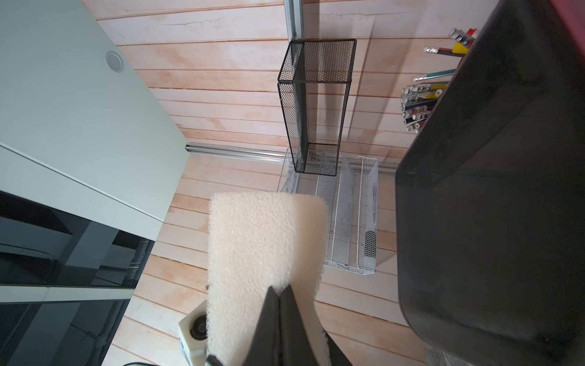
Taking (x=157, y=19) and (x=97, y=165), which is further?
(x=97, y=165)

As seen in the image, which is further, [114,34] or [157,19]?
[114,34]

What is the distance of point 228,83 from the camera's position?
640mm

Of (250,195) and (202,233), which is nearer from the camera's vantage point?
(250,195)

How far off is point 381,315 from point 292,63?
0.68m

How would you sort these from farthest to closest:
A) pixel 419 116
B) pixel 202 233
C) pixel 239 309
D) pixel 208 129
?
1. pixel 208 129
2. pixel 202 233
3. pixel 419 116
4. pixel 239 309

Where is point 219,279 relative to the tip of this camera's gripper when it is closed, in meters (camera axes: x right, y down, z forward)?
(-0.030, -0.007, 0.002)

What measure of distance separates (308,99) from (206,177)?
1.856 ft

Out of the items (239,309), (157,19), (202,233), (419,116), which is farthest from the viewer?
(202,233)

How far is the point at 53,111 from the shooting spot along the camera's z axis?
20.30 inches

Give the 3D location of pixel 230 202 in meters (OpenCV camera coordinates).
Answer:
(-0.026, 0.011, 0.104)

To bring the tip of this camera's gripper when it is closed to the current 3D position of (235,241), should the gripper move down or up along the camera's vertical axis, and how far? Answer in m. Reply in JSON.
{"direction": "up", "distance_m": 0.023}

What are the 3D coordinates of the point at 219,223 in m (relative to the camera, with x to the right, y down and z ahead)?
(-0.031, 0.020, 0.103)

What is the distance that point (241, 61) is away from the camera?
22.02 inches

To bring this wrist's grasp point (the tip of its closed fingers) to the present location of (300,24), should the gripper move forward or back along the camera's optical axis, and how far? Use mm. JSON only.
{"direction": "forward", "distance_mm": 307}

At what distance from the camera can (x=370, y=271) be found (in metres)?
0.56

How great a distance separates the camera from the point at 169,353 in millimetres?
675

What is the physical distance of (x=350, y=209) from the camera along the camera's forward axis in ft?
2.17

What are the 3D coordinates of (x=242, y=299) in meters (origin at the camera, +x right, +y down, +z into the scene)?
(-0.017, 0.050, 0.092)

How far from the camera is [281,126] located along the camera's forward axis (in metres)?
0.74

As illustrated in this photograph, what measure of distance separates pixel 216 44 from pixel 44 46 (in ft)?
1.32

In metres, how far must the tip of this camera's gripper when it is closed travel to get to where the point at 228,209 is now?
0.05

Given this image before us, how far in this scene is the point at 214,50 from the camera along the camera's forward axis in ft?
1.82

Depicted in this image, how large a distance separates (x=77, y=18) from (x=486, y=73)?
85.2cm

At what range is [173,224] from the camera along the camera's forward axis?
868mm

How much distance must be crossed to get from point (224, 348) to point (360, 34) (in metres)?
0.53
